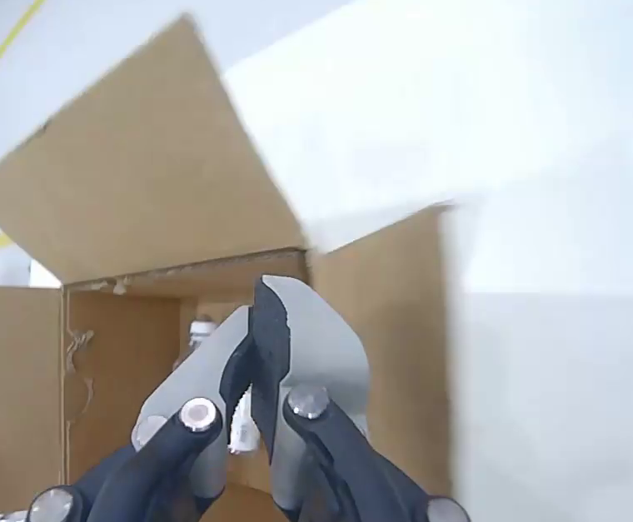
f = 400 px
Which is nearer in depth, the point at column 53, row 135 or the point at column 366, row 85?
The point at column 53, row 135.
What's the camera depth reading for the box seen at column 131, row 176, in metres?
About 0.23 m.
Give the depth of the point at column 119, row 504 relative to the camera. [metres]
About 0.06 m.
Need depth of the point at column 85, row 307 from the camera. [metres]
About 0.39 m.
